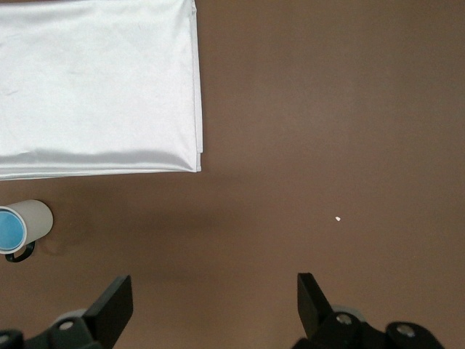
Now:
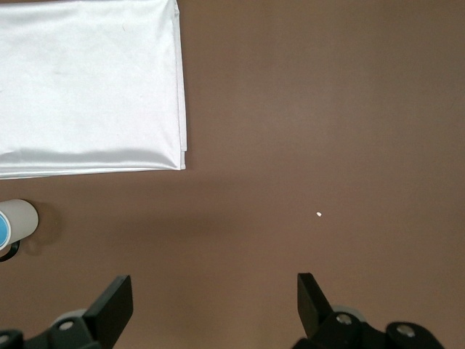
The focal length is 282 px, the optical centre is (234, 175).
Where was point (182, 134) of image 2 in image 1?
[198, 136]
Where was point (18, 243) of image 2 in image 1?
[33, 243]
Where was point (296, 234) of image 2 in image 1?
[313, 238]
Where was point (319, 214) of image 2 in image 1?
[338, 218]
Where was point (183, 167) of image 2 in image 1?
[199, 169]
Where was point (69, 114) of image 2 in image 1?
[84, 114]
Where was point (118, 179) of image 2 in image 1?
[132, 181]
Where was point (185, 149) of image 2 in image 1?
[201, 151]
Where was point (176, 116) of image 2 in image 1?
[192, 117]
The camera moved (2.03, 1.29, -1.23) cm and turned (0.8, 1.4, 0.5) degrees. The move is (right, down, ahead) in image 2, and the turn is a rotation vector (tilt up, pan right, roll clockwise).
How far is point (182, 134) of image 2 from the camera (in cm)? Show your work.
Same point in image 1: (198, 136)
Lens distortion: small
Without the rotation = (198, 136) rotated by (-0.8, -1.4, -0.5) degrees = (191, 140)
Parallax in x = 191 - 182 = 9 px, too small to triangulate
Depth by eye ≈ 58.5 cm
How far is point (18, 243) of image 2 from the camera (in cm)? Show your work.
Same point in image 1: (33, 243)
Lens distortion: small
Without the rotation = (33, 243) rotated by (-0.8, -1.4, -0.5) degrees = (22, 250)
Parallax in y = 250 - 243 = 7 px, too small to triangulate
Depth by eye ≈ 61.7 cm
